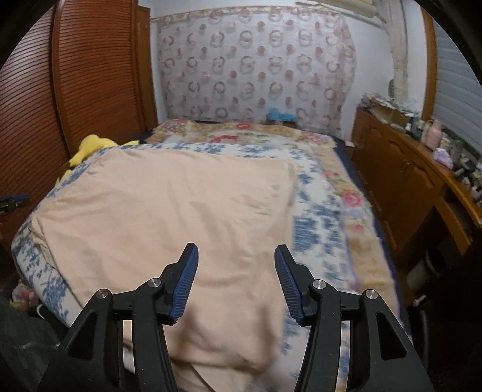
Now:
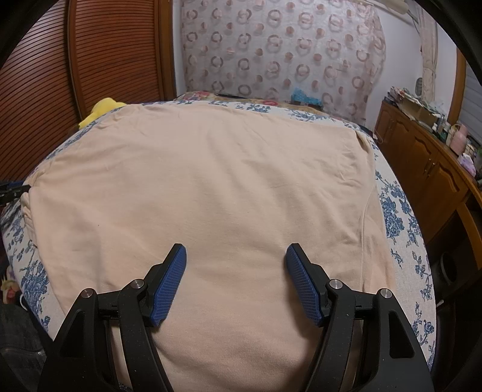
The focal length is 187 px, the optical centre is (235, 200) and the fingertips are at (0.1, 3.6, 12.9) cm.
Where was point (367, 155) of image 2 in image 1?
[289, 185]
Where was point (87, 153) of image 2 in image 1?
[84, 197]
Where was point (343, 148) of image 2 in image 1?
[272, 179]
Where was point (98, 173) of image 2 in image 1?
[94, 214]
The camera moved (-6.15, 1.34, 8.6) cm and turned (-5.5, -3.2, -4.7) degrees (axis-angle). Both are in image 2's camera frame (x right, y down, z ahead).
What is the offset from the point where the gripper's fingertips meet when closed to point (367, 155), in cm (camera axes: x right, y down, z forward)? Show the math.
Match in image 1: (289, 185)
Lens distortion: too large to triangulate
Depth by eye ≈ 18.5 cm
Right of the camera ≈ 16.4 cm
Down from the camera ≈ -5.5 cm
Offset = (right, down, depth) − fingertips = (16.4, -5.5, 18.5) − (0.1, 3.6, 12.9) = (16.3, -9.1, 5.6) cm
Would closing now pinch that exact spot? no
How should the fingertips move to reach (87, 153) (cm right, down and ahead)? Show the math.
Match in image 1: (84, 197)
Lens distortion: too large to triangulate
Depth by eye ≈ 21.3 cm
Right of the camera ≈ -22.8 cm
Down from the camera ≈ -7.2 cm
Offset = (right, down, depth) − fingertips = (-22.8, -7.2, 21.3) − (0.1, 3.6, 12.9) = (-22.9, -10.8, 8.4) cm
Would closing now pinch that exact spot? no
